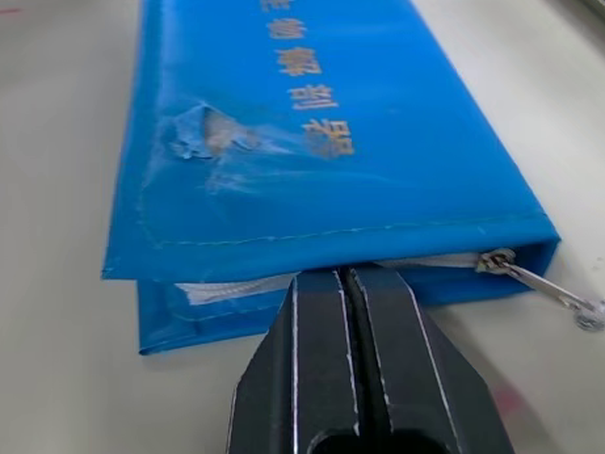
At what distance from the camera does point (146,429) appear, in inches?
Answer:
The depth is 3.6 inches.
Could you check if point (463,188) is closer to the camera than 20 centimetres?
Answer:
yes
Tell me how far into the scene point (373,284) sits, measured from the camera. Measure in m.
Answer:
Roughly 0.086 metres.
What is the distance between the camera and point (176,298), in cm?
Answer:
I'd estimate 10.3 centimetres.
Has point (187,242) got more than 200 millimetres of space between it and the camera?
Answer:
no
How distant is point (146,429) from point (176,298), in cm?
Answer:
Close to 2.5 centimetres.
